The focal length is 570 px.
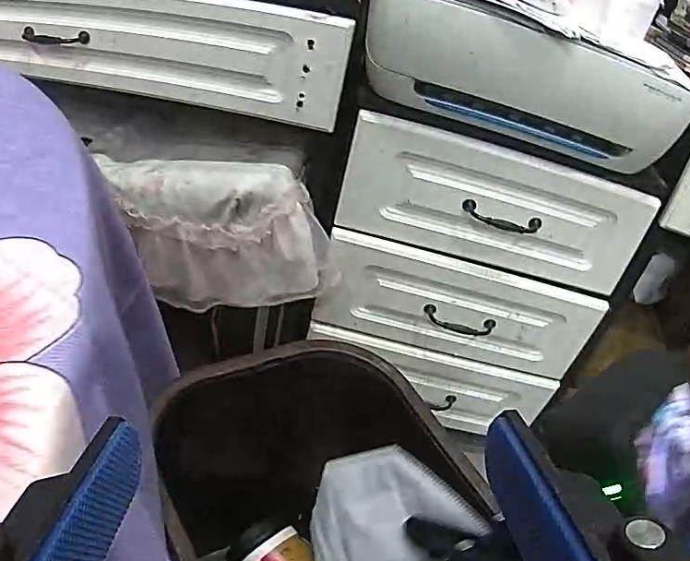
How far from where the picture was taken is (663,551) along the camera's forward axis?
69mm

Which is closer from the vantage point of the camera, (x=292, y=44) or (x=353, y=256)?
(x=292, y=44)

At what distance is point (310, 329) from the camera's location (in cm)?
89.6

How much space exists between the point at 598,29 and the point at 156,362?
577mm

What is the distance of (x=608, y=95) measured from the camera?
569mm

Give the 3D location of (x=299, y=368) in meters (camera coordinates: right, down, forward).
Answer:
(-0.036, 0.070, 0.442)

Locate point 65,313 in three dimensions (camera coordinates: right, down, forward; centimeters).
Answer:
(-10.7, 1.3, 19.8)

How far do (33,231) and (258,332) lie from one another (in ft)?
2.483

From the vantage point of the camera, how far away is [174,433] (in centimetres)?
39.0

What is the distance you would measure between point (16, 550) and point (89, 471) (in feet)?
0.078

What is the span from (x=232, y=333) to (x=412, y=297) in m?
0.372

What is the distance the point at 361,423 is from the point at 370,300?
39.0 centimetres

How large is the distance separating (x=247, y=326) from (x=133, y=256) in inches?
23.38

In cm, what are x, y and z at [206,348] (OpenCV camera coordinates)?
(-26.4, 13.0, 105.5)

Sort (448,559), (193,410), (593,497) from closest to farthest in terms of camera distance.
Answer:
1. (593,497)
2. (448,559)
3. (193,410)

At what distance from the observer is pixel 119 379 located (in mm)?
223

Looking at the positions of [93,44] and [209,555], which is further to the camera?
[93,44]

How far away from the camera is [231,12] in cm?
61.0

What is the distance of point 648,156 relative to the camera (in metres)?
0.628

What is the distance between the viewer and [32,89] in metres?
0.341

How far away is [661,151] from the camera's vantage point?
616 mm

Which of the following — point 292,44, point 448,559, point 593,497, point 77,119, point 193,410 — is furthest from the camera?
point 77,119

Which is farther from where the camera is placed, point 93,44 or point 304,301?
point 304,301
